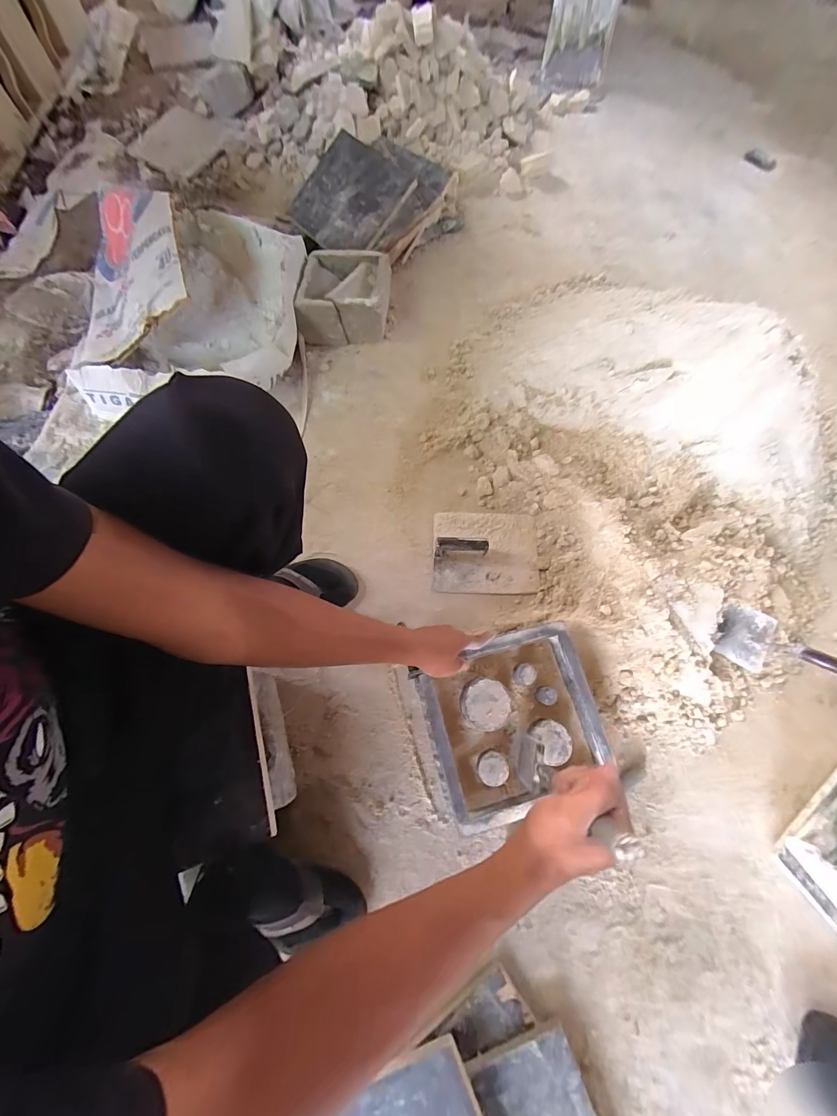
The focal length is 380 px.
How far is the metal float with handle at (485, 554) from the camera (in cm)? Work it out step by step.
Edge pixels: (433, 555), (538, 555)
Real size ≈ 20.4 cm
Size in the image = 538 - 433 = 105 px
Depth = focal length * real size / size in the image = 380 * 20.4 / 105 = 73.8 cm
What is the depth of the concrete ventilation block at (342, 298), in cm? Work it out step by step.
Edge pixels: (341, 251), (341, 347)
Real size ≈ 23.5 cm
Size in the image = 347 - 251 = 96 px
Depth = focal length * real size / size in the image = 380 * 23.5 / 96 = 93.0 cm
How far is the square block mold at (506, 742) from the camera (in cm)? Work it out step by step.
Edge pixels: (419, 756), (592, 694)
Real size ≈ 27.6 cm
Size in the image = sqrt((592 - 419)^2 + (756 - 694)^2) = 184 px
Depth = focal length * real size / size in the image = 380 * 27.6 / 184 = 57.0 cm
